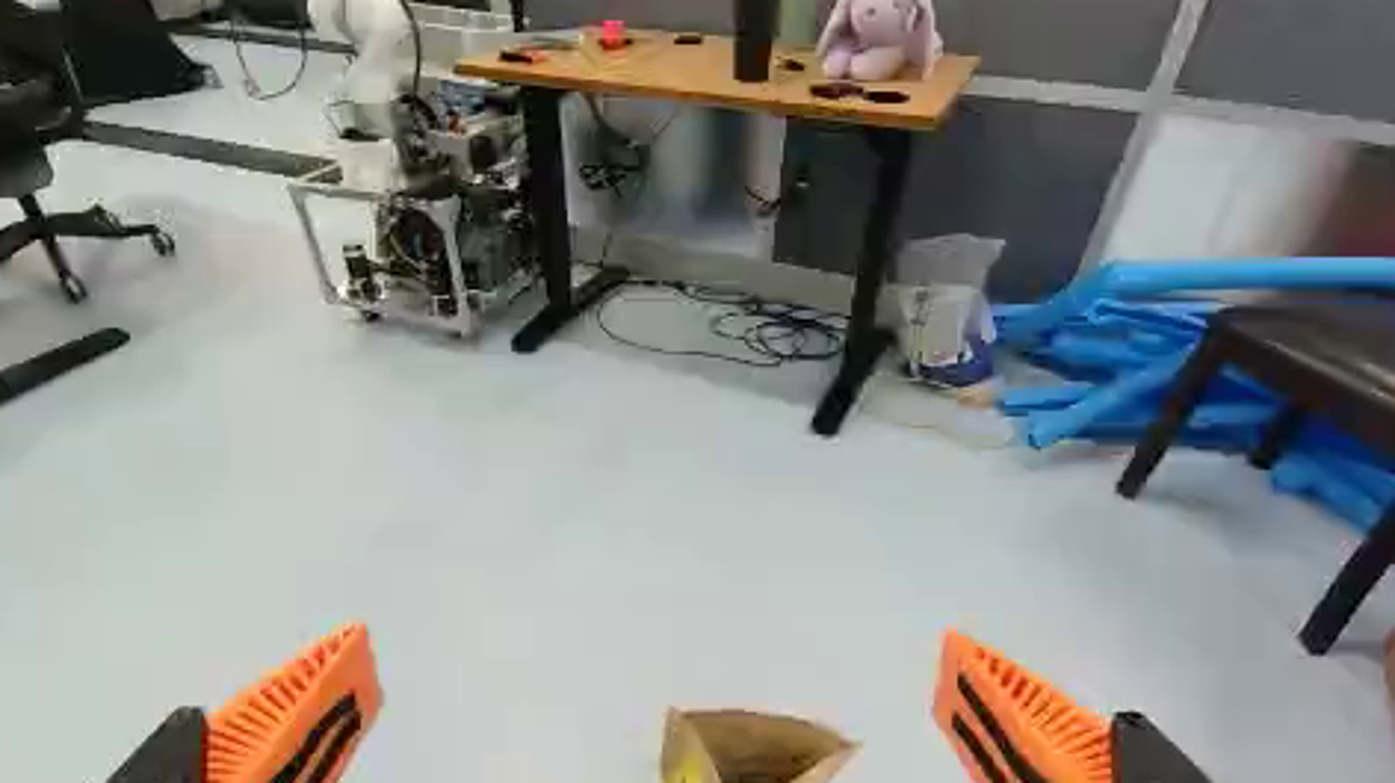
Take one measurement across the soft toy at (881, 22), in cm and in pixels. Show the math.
True span ≈ 19.8 cm
Endpoints: (829, 22), (935, 22)
Apparent span = 935 − 829 = 106 px
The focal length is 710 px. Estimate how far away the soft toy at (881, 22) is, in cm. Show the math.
Depth = focal length × true span ÷ apparent span = 710 × 19.8 ÷ 106 = 132.6 cm
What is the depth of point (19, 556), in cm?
137.5
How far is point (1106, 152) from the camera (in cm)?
158.8
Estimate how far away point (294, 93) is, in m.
4.202
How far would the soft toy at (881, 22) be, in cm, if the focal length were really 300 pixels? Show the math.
Depth = focal length × true span ÷ apparent span = 300 × 19.8 ÷ 106 = 56.0 cm
